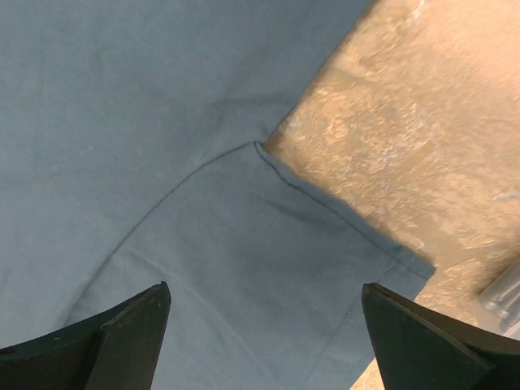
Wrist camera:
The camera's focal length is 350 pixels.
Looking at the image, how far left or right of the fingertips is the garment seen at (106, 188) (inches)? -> left by 3.1 inches
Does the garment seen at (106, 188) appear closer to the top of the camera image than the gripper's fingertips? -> yes
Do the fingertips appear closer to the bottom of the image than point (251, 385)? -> no
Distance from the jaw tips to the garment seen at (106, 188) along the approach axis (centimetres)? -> 4.8 centimetres
